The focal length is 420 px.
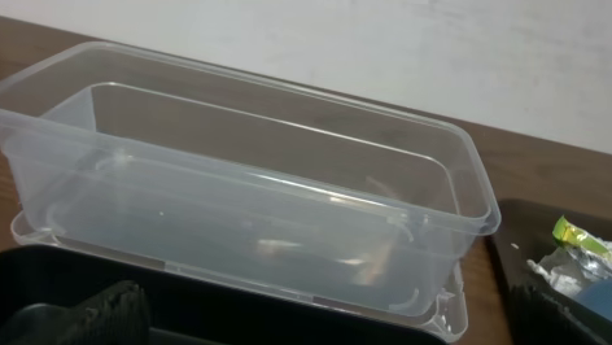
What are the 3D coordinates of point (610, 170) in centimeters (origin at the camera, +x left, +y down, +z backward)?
(-41.5, -0.2, -54.9)

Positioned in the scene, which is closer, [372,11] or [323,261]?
[323,261]

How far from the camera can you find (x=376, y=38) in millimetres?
560

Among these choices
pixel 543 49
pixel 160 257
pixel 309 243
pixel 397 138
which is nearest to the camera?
pixel 309 243

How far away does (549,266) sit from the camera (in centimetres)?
33.9

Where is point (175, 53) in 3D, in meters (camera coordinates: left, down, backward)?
(0.188, -0.172, -0.612)

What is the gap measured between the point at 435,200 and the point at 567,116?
14.62 inches

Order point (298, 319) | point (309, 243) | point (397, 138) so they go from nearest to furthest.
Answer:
1. point (298, 319)
2. point (309, 243)
3. point (397, 138)

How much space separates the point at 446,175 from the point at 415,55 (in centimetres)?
28.5

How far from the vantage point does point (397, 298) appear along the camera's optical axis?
0.291 meters

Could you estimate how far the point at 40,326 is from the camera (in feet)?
0.824

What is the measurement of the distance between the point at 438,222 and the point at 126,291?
188mm

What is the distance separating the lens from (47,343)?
2.71 inches

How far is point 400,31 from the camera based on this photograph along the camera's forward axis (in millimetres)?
551

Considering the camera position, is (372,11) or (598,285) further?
(372,11)

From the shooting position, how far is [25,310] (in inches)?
10.04

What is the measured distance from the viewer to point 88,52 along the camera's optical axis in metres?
0.331

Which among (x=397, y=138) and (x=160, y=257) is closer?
(x=160, y=257)

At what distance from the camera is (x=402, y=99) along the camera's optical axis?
601mm

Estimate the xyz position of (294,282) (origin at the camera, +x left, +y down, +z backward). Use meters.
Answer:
(0.007, 0.075, -0.293)

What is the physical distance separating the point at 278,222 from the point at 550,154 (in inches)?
18.29

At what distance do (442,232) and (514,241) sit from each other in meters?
0.183

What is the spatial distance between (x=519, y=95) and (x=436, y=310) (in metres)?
0.398
